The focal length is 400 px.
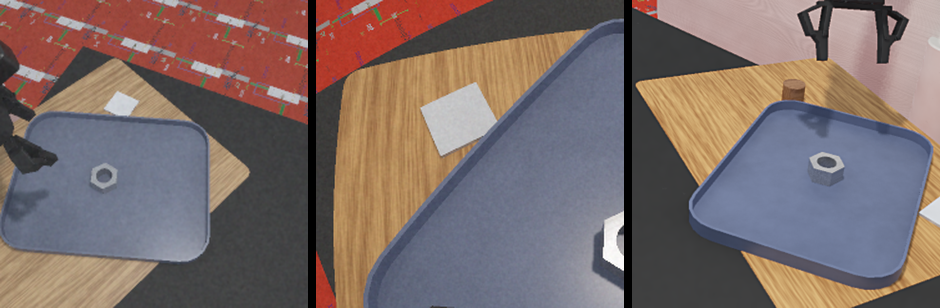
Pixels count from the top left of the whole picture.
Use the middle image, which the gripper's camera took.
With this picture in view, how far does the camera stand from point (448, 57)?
0.325 meters

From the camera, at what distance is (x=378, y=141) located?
299mm

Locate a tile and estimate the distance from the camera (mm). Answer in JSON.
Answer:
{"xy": [458, 119], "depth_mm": 290}

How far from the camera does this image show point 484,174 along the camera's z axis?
0.267 metres

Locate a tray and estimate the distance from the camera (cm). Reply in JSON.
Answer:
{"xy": [544, 287], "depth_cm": 22.5}

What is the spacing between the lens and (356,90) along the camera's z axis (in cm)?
32.8

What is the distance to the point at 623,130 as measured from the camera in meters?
0.262

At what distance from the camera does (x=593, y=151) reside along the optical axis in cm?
25.9

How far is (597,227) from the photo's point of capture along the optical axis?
0.235 meters
